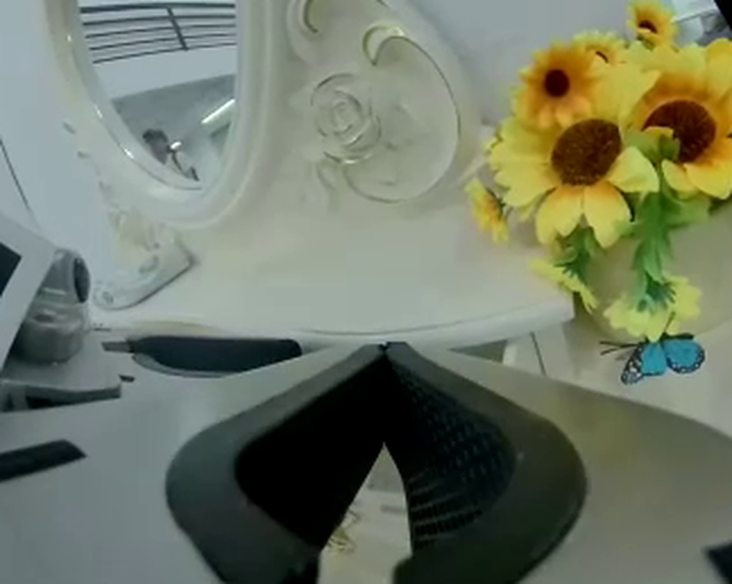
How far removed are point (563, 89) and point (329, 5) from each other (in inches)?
7.20

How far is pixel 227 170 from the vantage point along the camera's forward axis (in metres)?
0.326

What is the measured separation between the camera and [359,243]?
0.286 m

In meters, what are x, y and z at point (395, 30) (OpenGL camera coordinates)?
(0.018, 0.170, -0.180)

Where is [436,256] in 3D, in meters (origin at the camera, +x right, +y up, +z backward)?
(0.043, 0.020, -0.207)

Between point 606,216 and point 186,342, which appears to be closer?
point 606,216

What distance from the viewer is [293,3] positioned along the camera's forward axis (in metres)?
0.193

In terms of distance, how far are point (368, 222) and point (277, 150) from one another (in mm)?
108

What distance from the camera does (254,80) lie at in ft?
0.797

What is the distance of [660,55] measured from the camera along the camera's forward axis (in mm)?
102

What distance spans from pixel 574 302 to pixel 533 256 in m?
0.035

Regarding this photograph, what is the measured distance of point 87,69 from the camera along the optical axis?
409mm

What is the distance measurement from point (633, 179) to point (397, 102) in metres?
0.176

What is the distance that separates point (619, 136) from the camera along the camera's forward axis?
0.108 meters

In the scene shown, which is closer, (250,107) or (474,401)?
(474,401)

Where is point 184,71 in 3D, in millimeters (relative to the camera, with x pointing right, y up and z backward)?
(-2366, 2595, -3414)

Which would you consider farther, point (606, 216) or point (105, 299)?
point (105, 299)

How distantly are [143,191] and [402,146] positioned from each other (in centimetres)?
41.3

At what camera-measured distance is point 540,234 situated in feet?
0.461

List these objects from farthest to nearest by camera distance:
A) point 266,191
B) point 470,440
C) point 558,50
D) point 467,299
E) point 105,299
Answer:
1. point 105,299
2. point 266,191
3. point 467,299
4. point 558,50
5. point 470,440

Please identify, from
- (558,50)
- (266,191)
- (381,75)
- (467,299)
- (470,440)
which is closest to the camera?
(470,440)

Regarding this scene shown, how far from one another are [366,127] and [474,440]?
0.212 meters

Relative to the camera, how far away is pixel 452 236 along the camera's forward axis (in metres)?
0.220
